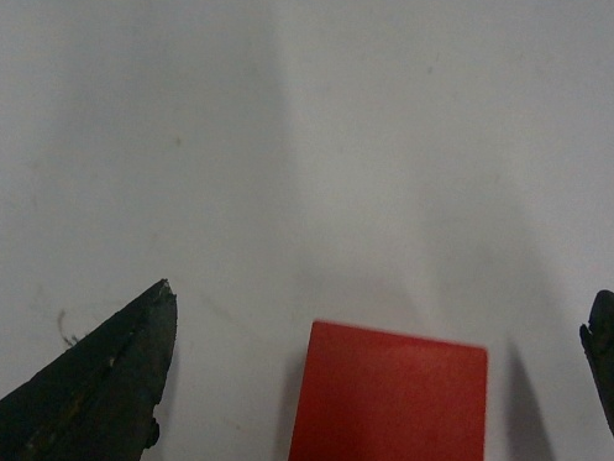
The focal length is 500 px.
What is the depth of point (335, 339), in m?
0.088
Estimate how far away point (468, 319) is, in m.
0.123
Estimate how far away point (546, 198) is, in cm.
13.9
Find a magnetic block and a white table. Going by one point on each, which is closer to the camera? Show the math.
Magnetic block: pixel (386, 402), depth ≈ 8.4 cm
White table: pixel (328, 68), depth ≈ 15.8 cm
Compare the depths: 8.4 < 15.8
Closer: magnetic block
